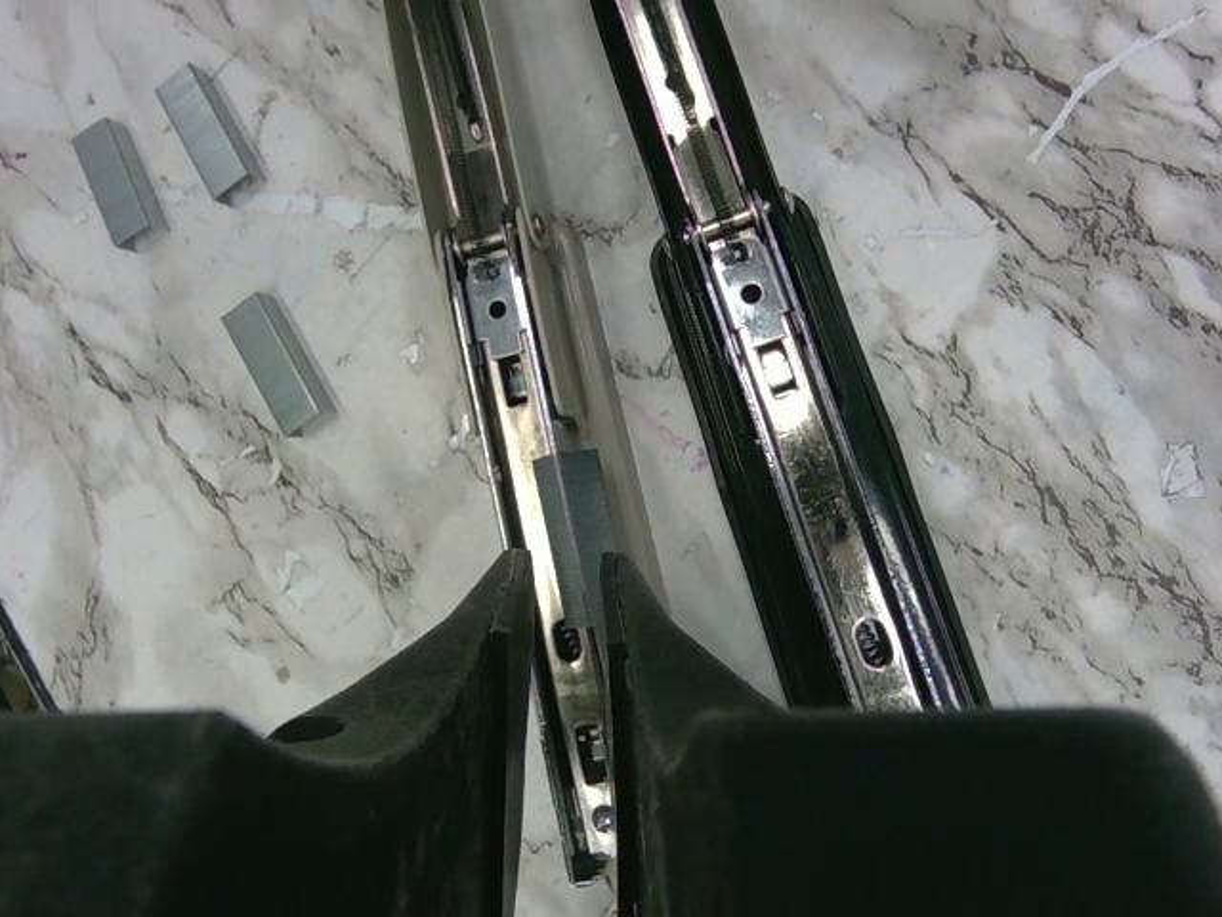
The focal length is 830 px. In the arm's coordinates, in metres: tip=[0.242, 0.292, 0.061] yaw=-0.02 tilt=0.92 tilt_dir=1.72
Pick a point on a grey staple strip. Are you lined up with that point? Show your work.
Grey staple strip: pixel (266, 342)
Where the gripper would land if lowered straight down: (594, 559)
Error right in the picture: about -0.091 m
Error up in the picture: about 0.052 m
Picture right, in the arm's axes = (cos(yaw), sin(yaw)) = (cos(-0.02), sin(-0.02)) = (1.000, -0.020)
Picture up, in the arm's axes = (-sin(yaw), cos(yaw)) = (0.020, 1.000)
Move = error right * picture right + error up * picture up = -0.091 * (1.000, -0.020) + 0.052 * (0.020, 1.000) = (-0.090, 0.054) m
Goal = tip + move = (0.242, 0.292) + (-0.090, 0.054) = (0.152, 0.346) m
Distance to move = sqrt((-0.090)^2 + 0.054^2) = 0.105 m
Lined up (within 0.02 m)? 0.105 >= 0.02, so no
